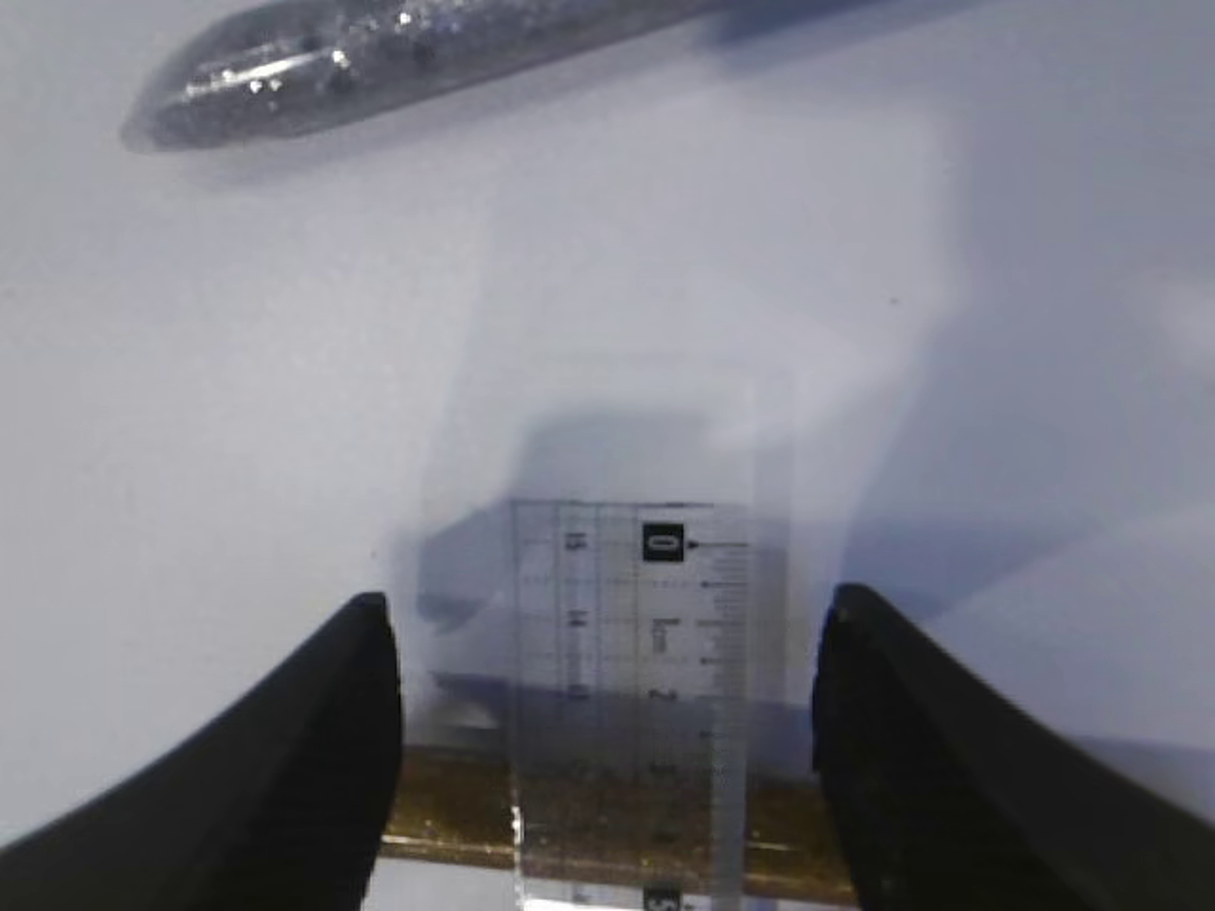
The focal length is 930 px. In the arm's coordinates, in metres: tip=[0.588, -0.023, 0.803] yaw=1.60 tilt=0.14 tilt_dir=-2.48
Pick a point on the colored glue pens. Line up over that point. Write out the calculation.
Colored glue pens: at (572, 807)
Where the gripper would land: (601, 614)
Offset right in the picture ≈ -0.004 m
Offset up in the picture ≈ -0.026 m
Picture right, in the arm's axes = (cos(yaw), sin(yaw)) = (cos(1.60), sin(1.60)) = (-0.029, 1.000)
Picture up, in the arm's axes = (-sin(yaw), cos(yaw)) = (-1.000, -0.029)
Move = offset right * picture right + offset up * picture up = -0.004 * (-0.029, 1.000) + (-0.026) * (-1.000, -0.029) = (0.026, -0.003) m
Goal = tip + move = (0.588, -0.023) + (0.026, -0.003) = (0.614, -0.026) m
Distance to move = sqrt(0.026^2 + (-0.003)^2) = 0.026 m
Lined up before the move (within 0.02 m)? 0.026 >= 0.02, so no
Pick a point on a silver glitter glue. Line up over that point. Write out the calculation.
Silver glitter glue: at (401, 57)
Where the gripper would land: (601, 614)
Offset right in the picture ≈ -0.023 m
Offset up in the picture ≈ 0.068 m
Picture right, in the arm's axes = (cos(yaw), sin(yaw)) = (cos(1.60), sin(1.60)) = (-0.029, 1.000)
Picture up, in the arm's axes = (-sin(yaw), cos(yaw)) = (-1.000, -0.029)
Move = offset right * picture right + offset up * picture up = -0.023 * (-0.029, 1.000) + 0.068 * (-1.000, -0.029) = (-0.067, -0.025) m
Goal = tip + move = (0.588, -0.023) + (-0.067, -0.025) = (0.521, -0.048) m
Distance to move = sqrt((-0.067)^2 + (-0.025)^2) = 0.072 m
Lined up before the move (within 0.02 m)? 0.072 >= 0.02, so no
